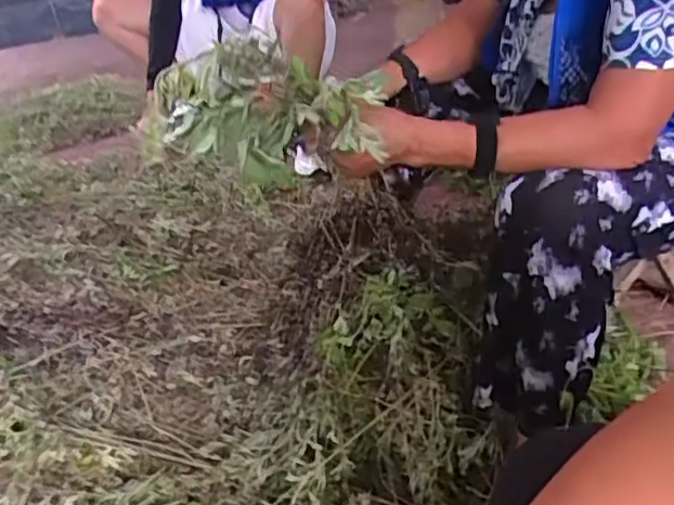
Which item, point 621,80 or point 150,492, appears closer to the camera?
point 621,80

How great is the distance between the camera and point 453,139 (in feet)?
2.26

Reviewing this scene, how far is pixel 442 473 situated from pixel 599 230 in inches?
13.53

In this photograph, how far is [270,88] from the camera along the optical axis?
64.6 cm

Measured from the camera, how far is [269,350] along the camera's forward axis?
109.4 centimetres

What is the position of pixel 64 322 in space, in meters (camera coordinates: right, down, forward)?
(-0.454, 0.116, 1.154)

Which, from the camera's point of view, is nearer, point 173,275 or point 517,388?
point 517,388

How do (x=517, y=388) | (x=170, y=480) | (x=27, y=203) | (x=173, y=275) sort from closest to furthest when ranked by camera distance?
1. (x=517, y=388)
2. (x=170, y=480)
3. (x=173, y=275)
4. (x=27, y=203)

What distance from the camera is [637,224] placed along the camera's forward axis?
0.72 metres

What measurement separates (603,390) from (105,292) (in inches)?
32.84

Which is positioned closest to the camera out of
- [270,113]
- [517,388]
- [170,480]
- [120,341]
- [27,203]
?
[270,113]

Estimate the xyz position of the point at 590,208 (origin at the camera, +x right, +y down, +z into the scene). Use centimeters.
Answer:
(25.2, -4.4, 68.9)

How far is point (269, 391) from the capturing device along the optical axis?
1.04m

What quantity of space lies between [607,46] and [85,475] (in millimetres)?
811

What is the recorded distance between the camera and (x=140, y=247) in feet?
4.58

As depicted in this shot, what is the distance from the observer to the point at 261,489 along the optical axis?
2.929 ft

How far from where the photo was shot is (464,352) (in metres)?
0.91

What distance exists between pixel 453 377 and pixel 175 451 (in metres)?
0.39

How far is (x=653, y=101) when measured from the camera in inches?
27.31

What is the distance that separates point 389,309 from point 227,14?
130.3cm

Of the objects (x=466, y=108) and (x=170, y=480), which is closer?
(x=170, y=480)

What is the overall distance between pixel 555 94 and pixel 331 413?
0.47 metres

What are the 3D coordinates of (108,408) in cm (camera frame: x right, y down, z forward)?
(-33.4, 22.8, 101.6)
